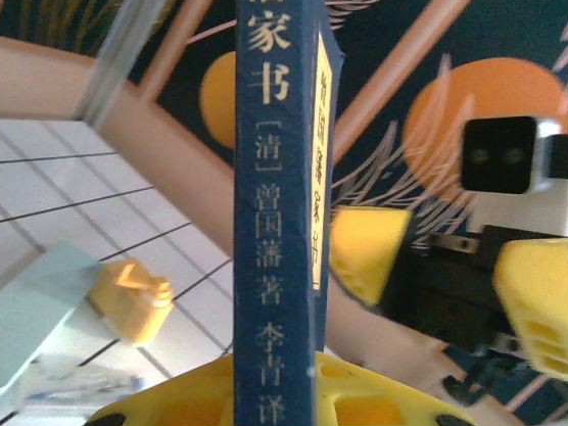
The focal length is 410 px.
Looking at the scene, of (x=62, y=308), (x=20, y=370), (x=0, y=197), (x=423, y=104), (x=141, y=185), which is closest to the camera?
(x=20, y=370)

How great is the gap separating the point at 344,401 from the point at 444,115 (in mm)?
636

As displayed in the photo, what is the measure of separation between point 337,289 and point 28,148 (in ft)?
1.83

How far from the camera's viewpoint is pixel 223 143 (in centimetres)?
75.7

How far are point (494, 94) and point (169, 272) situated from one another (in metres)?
0.55

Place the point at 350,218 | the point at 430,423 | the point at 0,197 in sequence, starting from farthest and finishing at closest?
the point at 0,197, the point at 350,218, the point at 430,423

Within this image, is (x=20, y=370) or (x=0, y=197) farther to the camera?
(x=0, y=197)

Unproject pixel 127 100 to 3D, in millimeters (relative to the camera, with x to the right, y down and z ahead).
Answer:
(-312, -224, 796)

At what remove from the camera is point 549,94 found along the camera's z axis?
1.924ft

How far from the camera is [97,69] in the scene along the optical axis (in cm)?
76.5

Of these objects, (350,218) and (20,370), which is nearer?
(350,218)

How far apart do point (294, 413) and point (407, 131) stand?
652 mm

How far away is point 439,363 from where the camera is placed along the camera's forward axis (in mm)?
711

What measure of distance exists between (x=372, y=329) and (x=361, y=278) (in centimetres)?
55.6

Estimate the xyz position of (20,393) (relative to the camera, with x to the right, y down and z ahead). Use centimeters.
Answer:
(-22.3, 15.3, 32.6)

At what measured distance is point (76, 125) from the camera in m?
0.74

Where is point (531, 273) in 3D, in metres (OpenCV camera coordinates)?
(0.081, 0.020, 0.134)

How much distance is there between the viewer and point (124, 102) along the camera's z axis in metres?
0.80

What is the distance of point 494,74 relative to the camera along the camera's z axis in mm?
601

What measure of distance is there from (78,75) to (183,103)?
0.654 feet

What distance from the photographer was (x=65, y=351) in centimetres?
38.6

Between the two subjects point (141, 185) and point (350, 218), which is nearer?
point (350, 218)

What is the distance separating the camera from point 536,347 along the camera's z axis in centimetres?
15.1
